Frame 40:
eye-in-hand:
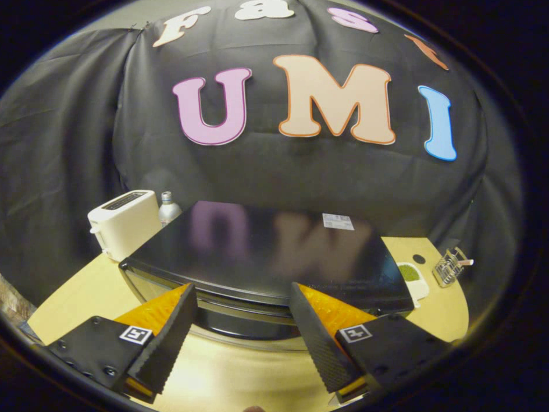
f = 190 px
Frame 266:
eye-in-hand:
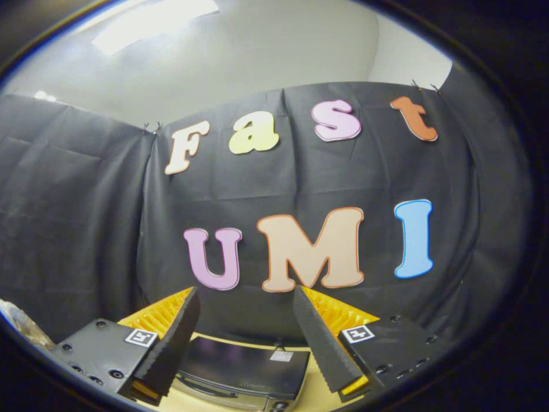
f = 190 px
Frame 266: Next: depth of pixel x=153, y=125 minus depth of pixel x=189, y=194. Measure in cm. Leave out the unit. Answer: 28.6
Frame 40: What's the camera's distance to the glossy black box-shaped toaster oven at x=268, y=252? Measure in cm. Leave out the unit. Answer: 21.3
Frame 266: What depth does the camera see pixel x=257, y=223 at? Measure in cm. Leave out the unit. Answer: 70.8
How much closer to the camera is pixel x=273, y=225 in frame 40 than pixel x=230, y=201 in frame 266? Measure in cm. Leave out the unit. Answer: 48.9
